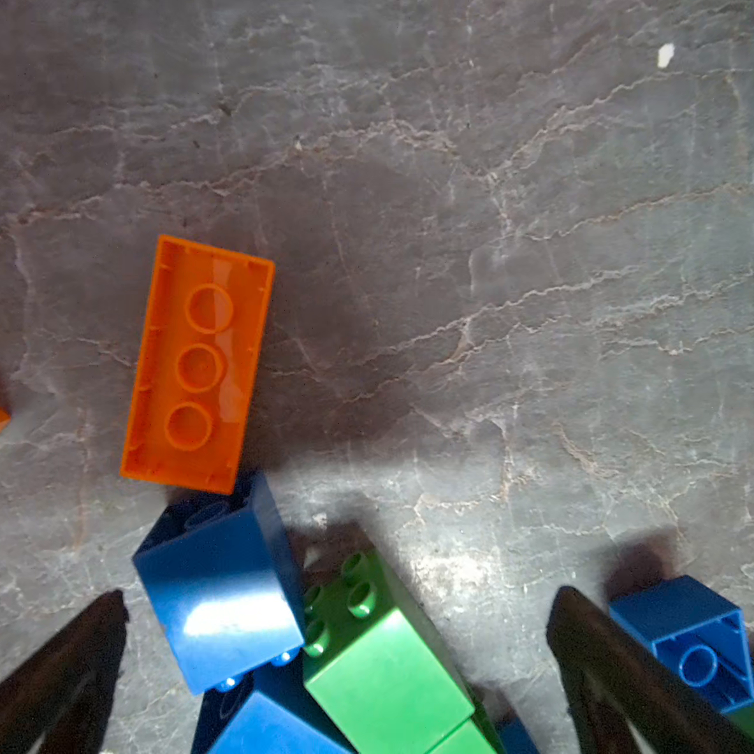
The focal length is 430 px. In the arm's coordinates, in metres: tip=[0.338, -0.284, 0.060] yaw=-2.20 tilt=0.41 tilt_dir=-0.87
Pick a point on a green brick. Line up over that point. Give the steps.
Green brick: pixel (384, 658)
Going straight down, the gripper lands at: (318, 521)
Error right in the image ≈ 0.015 m
Error up in the image ≈ -0.024 m
Image right, in the arm's axes = (cos(yaw), sin(yaw)) = (cos(-2.20), sin(-2.20)) = (-0.589, -0.808)
Image up, in the arm's axes = (-sin(yaw), cos(yaw)) = (0.808, -0.589)
Move = error right × image right + error up × image up = 0.015 × (-0.589, -0.808) + (-0.024) × (0.808, -0.589) = (-0.028, 0.002) m
Target = tip + move = (0.338, -0.284) + (-0.028, 0.002) = (0.310, -0.282) m
Length of the move = √((-0.028)² + 0.002²) = 0.028 m
Lined up to begin with (within 0.02 m)? 0.028 ≥ 0.02, so no
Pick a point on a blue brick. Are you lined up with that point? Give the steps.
Blue brick: pixel (221, 584)
Going straight down, the gripper lands at: (318, 521)
Error right in the image ≈ -0.027 m
Error up in the image ≈ -0.002 m
Image right, in the arm's axes = (cos(yaw), sin(yaw)) = (cos(-2.20), sin(-2.20)) = (-0.589, -0.808)
Image up, in the arm's axes = (-sin(yaw), cos(yaw)) = (0.808, -0.589)
Move = error right × image right + error up × image up = -0.027 × (-0.589, -0.808) + (-0.002) × (0.808, -0.589) = (0.014, 0.023) m
Target = tip + move = (0.338, -0.284) + (0.014, 0.023) = (0.352, -0.261) m
Length of the move = √(0.014² + 0.023²) = 0.027 m
Lined up (within 0.02 m)? 0.027 ≥ 0.02, so no
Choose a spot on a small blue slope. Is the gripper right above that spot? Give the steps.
Small blue slope: pixel (684, 635)
Going straight down, the gripper lands at: (318, 521)
Error right in the image ≈ 0.119 m
Error up in the image ≈ -0.036 m
Image right, in the arm's axes = (cos(yaw), sin(yaw)) = (cos(-2.20), sin(-2.20)) = (-0.589, -0.808)
Image up, in the arm's axes = (-sin(yaw), cos(yaw)) = (0.808, -0.589)
Move = error right × image right + error up × image up = 0.119 × (-0.589, -0.808) + (-0.036) × (0.808, -0.589) = (-0.099, -0.075) m
Target = tip + move = (0.338, -0.284) + (-0.099, -0.075) = (0.239, -0.359) m
Length of the move = √((-0.099)² + (-0.075)²) = 0.124 m
Lined up (within 0.02 m)? 0.124 ≥ 0.02, so no
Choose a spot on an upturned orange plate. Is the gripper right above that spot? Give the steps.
Upturned orange plate: pixel (197, 363)
Going straight down, the gripper lands at: (318, 521)
Error right in the image ≈ -0.035 m
Error up in the image ≈ 0.050 m
Image right, in the arm's axes = (cos(yaw), sin(yaw)) = (cos(-2.20), sin(-2.20)) = (-0.589, -0.808)
Image up, in the arm's axes = (-sin(yaw), cos(yaw)) = (0.808, -0.589)
Move = error right × image right + error up × image up = -0.035 × (-0.589, -0.808) + 0.050 × (0.808, -0.589) = (0.061, -0.001) m
Target = tip + move = (0.338, -0.284) + (0.061, -0.001) = (0.399, -0.285) m
Length of the move = √(0.061² + (-0.001)²) = 0.061 m
Lined up (within 0.02 m)? 0.061 ≥ 0.02, so no
